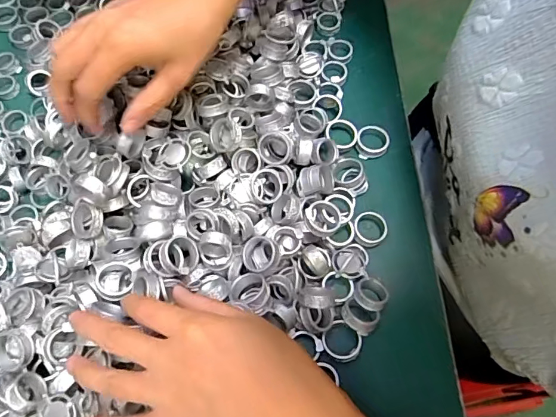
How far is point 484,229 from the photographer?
0.944 feet

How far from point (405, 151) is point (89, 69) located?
25.8cm

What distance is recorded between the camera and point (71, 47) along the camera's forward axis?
29.0 cm

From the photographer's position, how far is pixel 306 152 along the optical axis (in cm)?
35.6

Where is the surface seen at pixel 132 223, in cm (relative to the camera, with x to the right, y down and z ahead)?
(-11.5, 1.1, 35.3)

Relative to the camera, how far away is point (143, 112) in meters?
0.31

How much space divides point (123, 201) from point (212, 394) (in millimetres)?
167

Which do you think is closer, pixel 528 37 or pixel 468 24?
pixel 528 37

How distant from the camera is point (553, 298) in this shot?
26.9 centimetres

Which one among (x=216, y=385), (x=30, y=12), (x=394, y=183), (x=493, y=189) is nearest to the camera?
(x=216, y=385)

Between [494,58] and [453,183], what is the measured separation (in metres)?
0.10

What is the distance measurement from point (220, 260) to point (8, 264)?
0.560 feet

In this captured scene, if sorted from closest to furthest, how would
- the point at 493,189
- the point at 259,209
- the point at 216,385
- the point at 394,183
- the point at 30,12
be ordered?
the point at 216,385
the point at 493,189
the point at 259,209
the point at 394,183
the point at 30,12

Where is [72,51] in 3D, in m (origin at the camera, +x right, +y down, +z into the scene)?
(-0.132, -0.101, 0.289)

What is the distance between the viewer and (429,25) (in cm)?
134.6

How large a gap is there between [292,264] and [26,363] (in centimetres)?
18.5

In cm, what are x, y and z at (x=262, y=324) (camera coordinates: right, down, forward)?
(-0.9, 6.6, 25.3)

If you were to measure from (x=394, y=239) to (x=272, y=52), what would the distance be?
18.5 centimetres

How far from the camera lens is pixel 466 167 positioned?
0.29 metres

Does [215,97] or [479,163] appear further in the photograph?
[215,97]

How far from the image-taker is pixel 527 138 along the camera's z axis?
258 millimetres

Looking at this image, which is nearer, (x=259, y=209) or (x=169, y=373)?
(x=169, y=373)

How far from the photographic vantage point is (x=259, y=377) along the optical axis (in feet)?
0.74
